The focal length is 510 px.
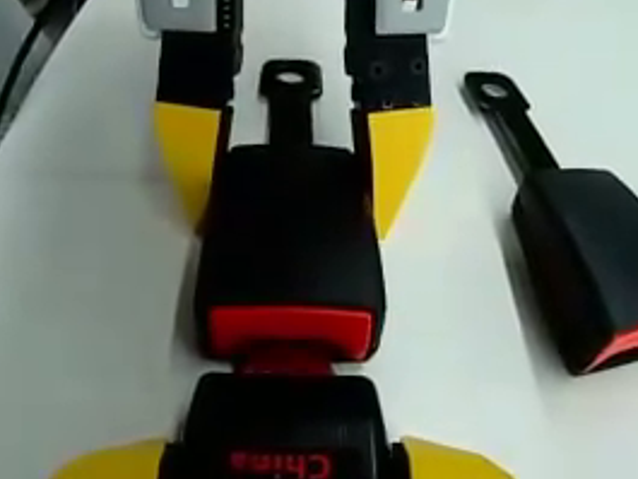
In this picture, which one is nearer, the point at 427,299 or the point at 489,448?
the point at 489,448

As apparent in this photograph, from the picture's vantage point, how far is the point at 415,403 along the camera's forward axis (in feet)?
0.486

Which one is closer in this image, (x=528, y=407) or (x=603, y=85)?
(x=528, y=407)

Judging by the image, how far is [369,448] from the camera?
108mm

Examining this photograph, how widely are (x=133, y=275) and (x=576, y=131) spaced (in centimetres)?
21.6

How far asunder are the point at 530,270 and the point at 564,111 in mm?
115

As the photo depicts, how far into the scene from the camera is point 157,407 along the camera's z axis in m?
0.141

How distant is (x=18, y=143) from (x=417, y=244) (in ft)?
0.593

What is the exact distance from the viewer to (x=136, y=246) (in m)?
0.175

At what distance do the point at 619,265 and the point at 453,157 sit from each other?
90mm

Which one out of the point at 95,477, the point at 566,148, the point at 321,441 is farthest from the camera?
the point at 566,148

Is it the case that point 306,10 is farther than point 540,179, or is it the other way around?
point 306,10

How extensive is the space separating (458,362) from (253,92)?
15.1 centimetres

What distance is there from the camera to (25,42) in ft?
0.772

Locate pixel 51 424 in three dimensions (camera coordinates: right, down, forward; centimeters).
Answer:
(-7.9, 5.8, 13.3)

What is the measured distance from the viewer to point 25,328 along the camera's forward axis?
15.1 cm

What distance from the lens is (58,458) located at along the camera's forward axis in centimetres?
12.7

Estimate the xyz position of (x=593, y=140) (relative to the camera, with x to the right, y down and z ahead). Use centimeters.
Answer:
(14.1, -4.7, 23.0)

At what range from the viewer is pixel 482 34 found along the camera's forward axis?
11.09 inches

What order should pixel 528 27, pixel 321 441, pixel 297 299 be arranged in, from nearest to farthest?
1. pixel 321 441
2. pixel 297 299
3. pixel 528 27

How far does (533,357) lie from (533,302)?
2.2cm

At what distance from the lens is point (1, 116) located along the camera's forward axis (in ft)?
0.715

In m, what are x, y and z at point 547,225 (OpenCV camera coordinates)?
(0.078, -0.004, 0.162)
